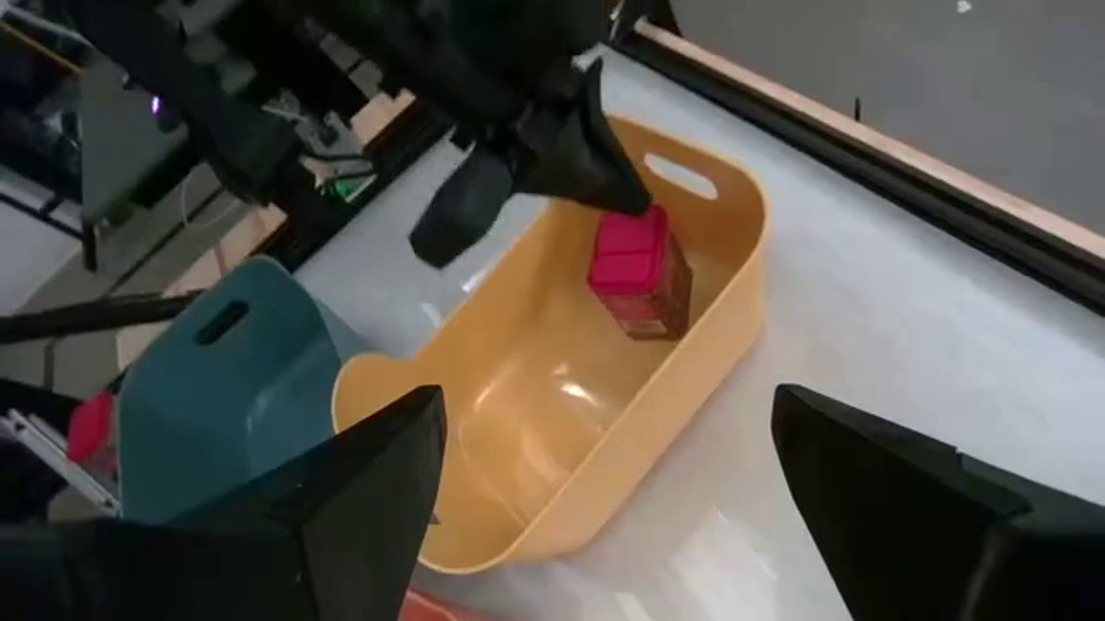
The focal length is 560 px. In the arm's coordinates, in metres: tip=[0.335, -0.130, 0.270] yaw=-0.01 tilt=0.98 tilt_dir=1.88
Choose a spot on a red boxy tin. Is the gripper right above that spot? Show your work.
Red boxy tin: at (631, 276)
Spot straight below the gripper: (783, 570)
Offset right in the image ≈ -0.051 m
Offset up in the image ≈ 0.166 m
Image right, in the arm's axes = (cos(yaw), sin(yaw)) = (cos(-0.01), sin(-0.01)) = (1.000, -0.010)
Image up, in the arm's axes = (-sin(yaw), cos(yaw)) = (0.010, 1.000)
Move = offset right × image right + offset up × image up = -0.051 × (1.000, -0.010) + 0.166 × (0.010, 1.000) = (-0.049, 0.167) m
Goal = tip + move = (0.335, -0.130) + (-0.049, 0.167) = (0.286, 0.037) m
Distance to move = √((-0.049)² + 0.167²) = 0.174 m
Lined up (within 0.02 m)? 0.174 ≥ 0.02, so no
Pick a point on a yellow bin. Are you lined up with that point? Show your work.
Yellow bin: at (518, 466)
Spot straight below the gripper: (783, 570)
Offset right in the image ≈ -0.174 m
Offset up in the image ≈ 0.080 m
Image right, in the arm's axes = (cos(yaw), sin(yaw)) = (cos(-0.01), sin(-0.01)) = (1.000, -0.010)
Image up, in the arm's axes = (-sin(yaw), cos(yaw)) = (0.010, 1.000)
Move = offset right × image right + offset up × image up = -0.174 × (1.000, -0.010) + 0.080 × (0.010, 1.000) = (-0.173, 0.082) m
Goal = tip + move = (0.335, -0.130) + (-0.173, 0.082) = (0.162, -0.048) m
Distance to move = √((-0.173)² + 0.082²) = 0.191 m
Lined up (within 0.02 m)? 0.191 ≥ 0.02, so no
